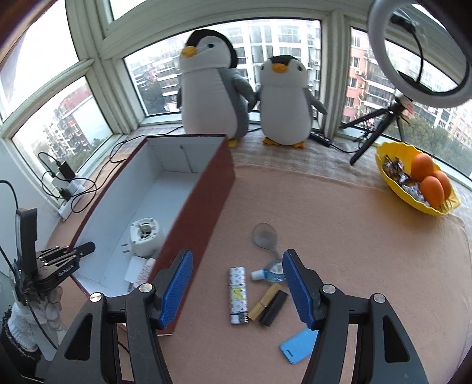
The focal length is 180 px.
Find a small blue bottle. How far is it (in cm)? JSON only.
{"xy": [268, 273], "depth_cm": 23.3}
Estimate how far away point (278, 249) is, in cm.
26.7
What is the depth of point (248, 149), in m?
0.421
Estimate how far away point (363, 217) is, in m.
0.273
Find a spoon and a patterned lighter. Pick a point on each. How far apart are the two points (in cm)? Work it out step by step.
Spoon: at (264, 235), depth ≈ 27.2 cm
Patterned lighter: at (239, 294), depth ≈ 22.5 cm
Offset in the image plane ≈ 8.4 cm
Depth offset = 27.2 - 22.5 = 4.7 cm
Total distance = √(offset in the image plane² + depth offset²) = √(8.4² + 4.7²) = 9.6 cm
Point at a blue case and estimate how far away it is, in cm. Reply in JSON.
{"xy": [299, 345], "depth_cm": 17.5}
